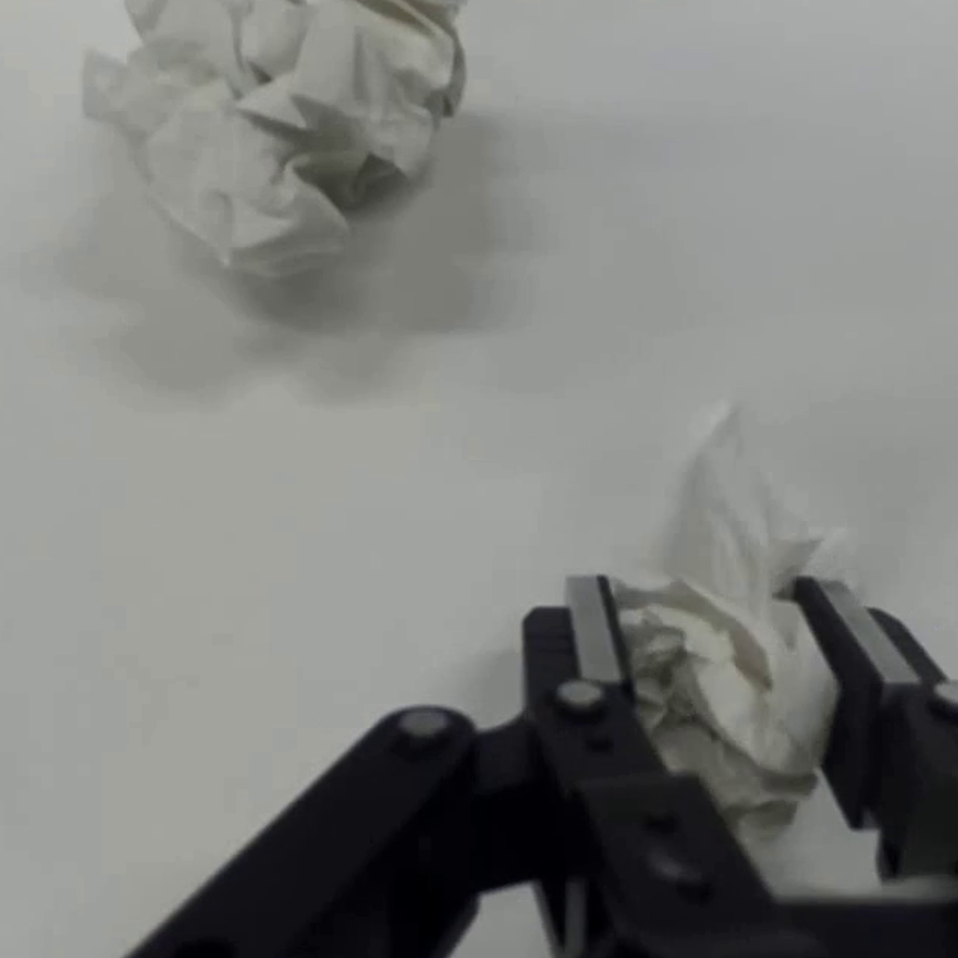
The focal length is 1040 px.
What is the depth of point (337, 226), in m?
0.145
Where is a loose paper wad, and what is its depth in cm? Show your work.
Pixel: (279, 124)
Opposite edges: (107, 125), (440, 125)
Apparent size = 440 - 107 = 333 px
Actual size: about 4.4 cm
Depth = focal length * actual size / apparent size = 1040 * 4.4 / 333 = 13.7 cm
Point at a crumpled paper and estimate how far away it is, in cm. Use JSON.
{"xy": [737, 698], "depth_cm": 15.0}
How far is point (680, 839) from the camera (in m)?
0.094
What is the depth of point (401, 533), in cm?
17.1
